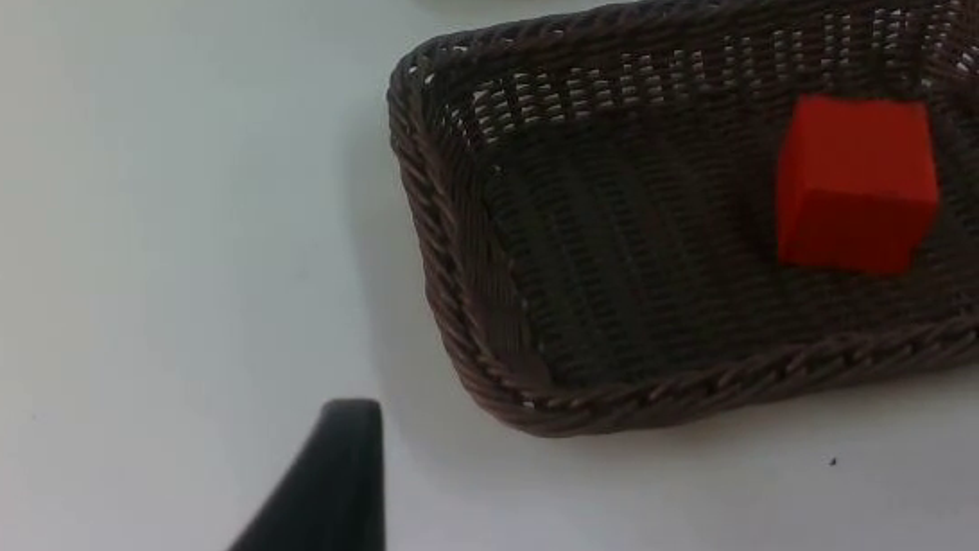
Prompt: With pixel x increasing to the right, is the image centre's x minus the red cube at [857, 187]'s x-coordinate negative or positive? Format: JSON
Response: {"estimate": "negative"}

Prompt: Mirror this picture across its vertical midline: is the red cube at [857, 187] now left or right of centre? Format: JSON
Response: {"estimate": "left"}

